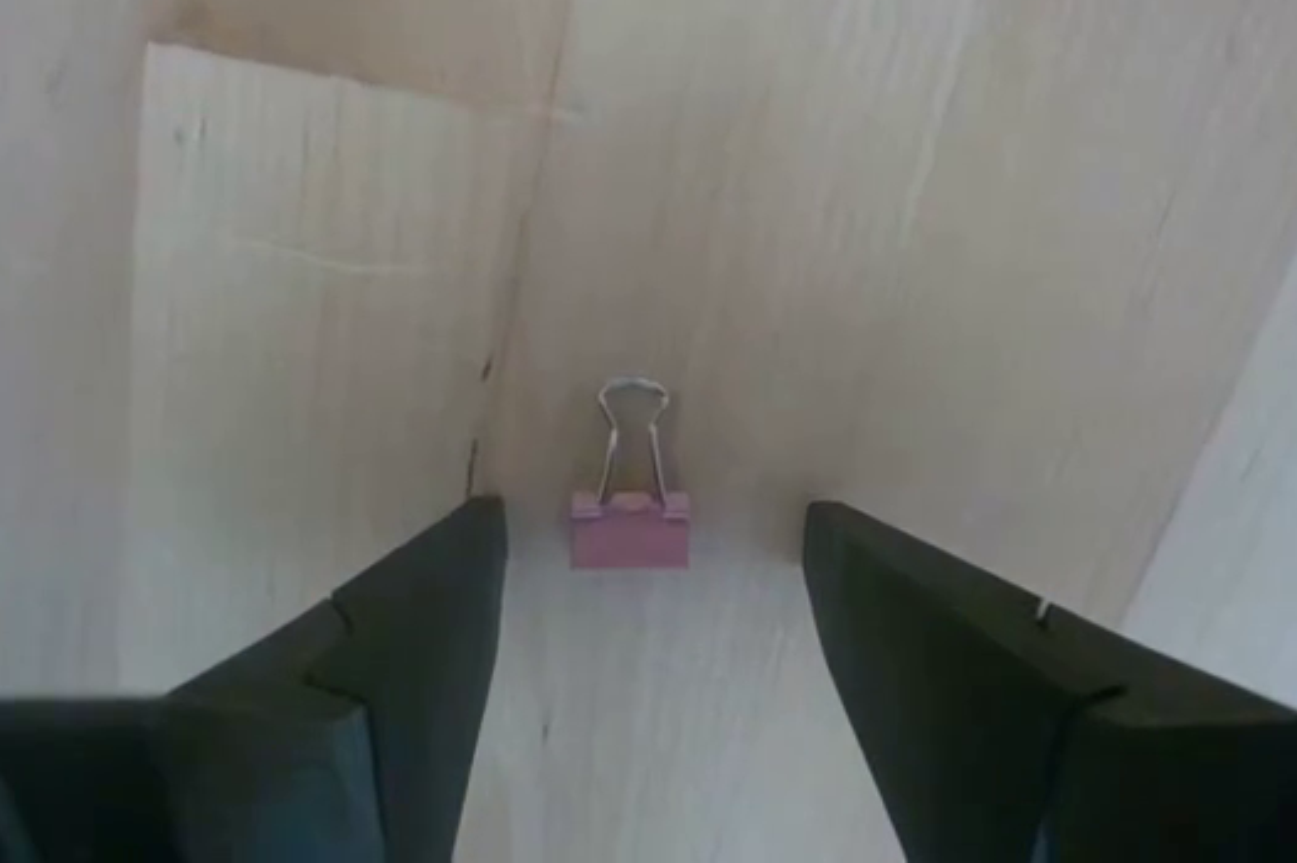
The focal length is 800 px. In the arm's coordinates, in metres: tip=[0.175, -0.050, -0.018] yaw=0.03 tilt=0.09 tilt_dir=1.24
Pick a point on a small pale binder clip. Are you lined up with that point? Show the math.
Small pale binder clip: pixel (630, 526)
Going straight down, the gripper lands at: (642, 549)
Error right in the picture ≈ -0.003 m
Error up in the picture ≈ 0.005 m
Picture right, in the arm's axes = (cos(yaw), sin(yaw)) = (cos(0.03), sin(0.03)) = (1.000, 0.030)
Picture up, in the arm's axes = (-sin(yaw), cos(yaw)) = (-0.030, 1.000)
Move = error right * picture right + error up * picture up = -0.003 * (1.000, 0.030) + 0.005 * (-0.030, 1.000) = (-0.003, 0.005) m
Target = tip + move = (0.175, -0.050) + (-0.003, 0.005) = (0.172, -0.045) m
Length of the move = sqrt((-0.003)^2 + 0.005^2) = 0.006 m
Lined up (within 0.02 m)? 0.006 < 0.02, so yes
